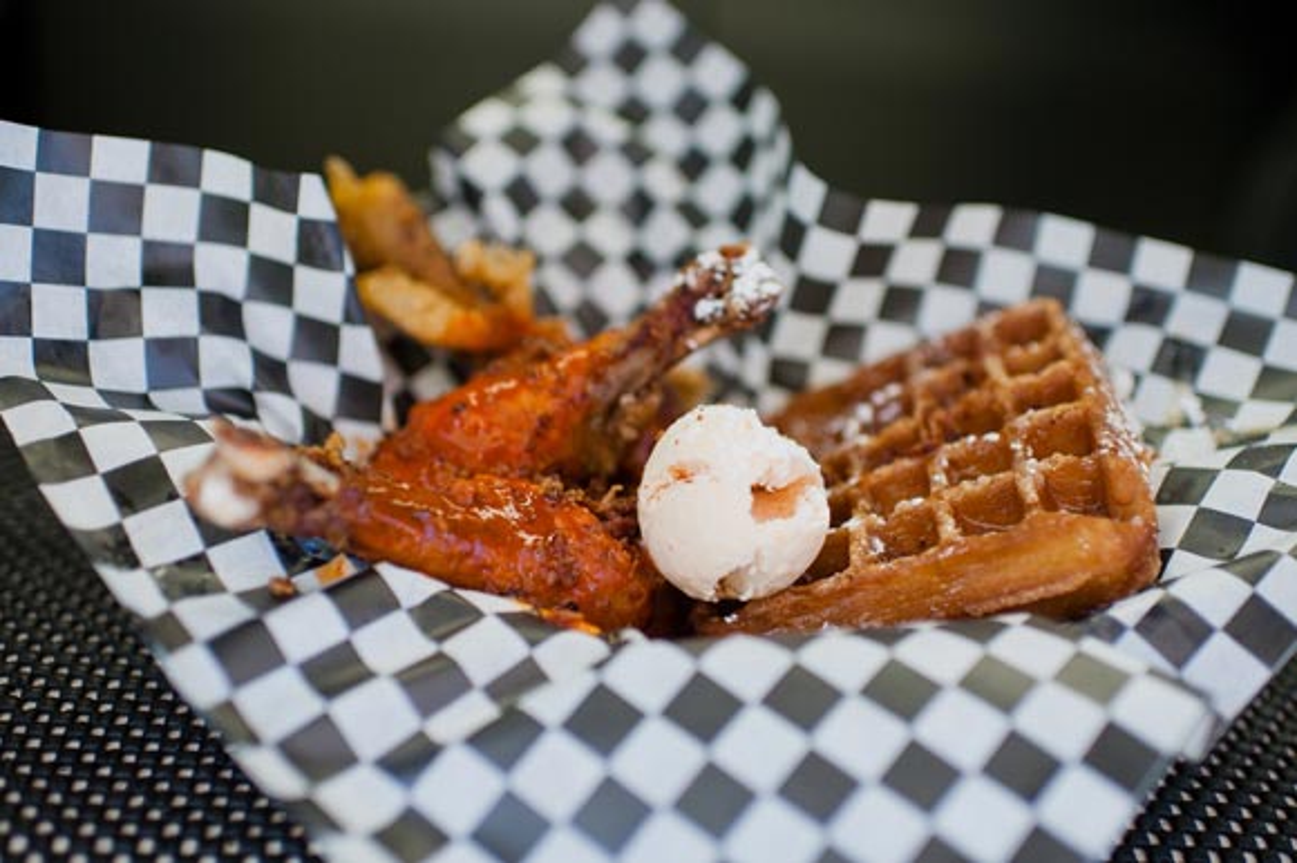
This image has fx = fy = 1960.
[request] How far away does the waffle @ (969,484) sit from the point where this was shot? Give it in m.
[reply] 0.42
